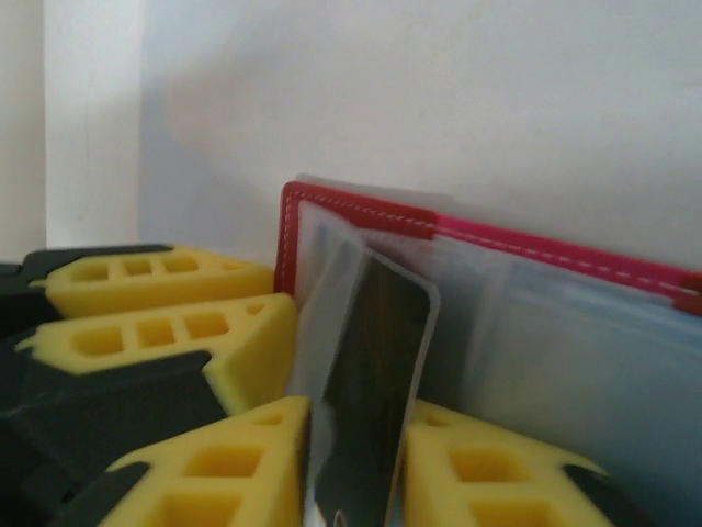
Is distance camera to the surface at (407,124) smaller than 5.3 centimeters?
Nope.
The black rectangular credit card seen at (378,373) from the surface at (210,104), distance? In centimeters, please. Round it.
Around 14 centimeters.
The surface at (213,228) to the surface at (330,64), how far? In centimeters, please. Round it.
Around 9 centimeters.
